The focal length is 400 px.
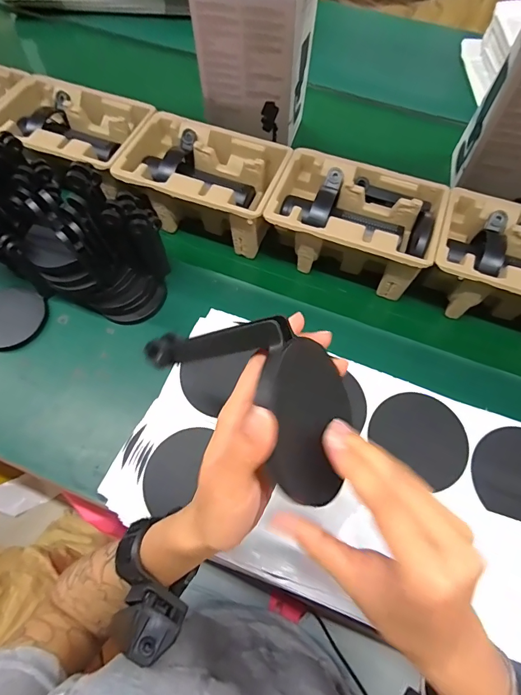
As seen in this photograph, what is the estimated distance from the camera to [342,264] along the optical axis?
604 mm

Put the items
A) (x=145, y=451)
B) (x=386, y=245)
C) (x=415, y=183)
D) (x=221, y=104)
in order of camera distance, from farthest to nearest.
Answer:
(x=221, y=104), (x=415, y=183), (x=386, y=245), (x=145, y=451)

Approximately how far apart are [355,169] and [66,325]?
462mm

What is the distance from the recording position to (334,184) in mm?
559

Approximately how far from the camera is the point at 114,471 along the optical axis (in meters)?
0.39

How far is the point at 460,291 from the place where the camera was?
1.715 ft

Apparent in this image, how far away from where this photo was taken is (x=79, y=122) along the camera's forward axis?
2.049ft

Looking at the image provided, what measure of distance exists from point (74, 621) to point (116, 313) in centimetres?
36.1

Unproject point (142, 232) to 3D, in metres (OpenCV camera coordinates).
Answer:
(-0.143, -0.140, 0.480)

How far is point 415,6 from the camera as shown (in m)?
1.62

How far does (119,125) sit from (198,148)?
0.452 feet

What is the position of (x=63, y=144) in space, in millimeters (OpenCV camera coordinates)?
(-281, -290, 566)

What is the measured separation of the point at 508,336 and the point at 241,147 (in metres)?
0.48

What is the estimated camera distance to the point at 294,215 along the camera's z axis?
1.693ft

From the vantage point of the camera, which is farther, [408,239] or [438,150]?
[438,150]

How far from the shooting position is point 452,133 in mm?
706

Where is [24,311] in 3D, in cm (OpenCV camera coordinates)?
(-33.5, -5.1, 56.3)

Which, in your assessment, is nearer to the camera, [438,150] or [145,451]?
[145,451]

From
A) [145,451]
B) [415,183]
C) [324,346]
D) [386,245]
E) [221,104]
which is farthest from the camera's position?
[221,104]

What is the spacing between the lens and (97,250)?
0.48 m

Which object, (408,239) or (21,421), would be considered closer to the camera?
(21,421)

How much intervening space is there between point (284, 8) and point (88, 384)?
565 millimetres

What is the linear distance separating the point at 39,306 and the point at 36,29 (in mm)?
1030
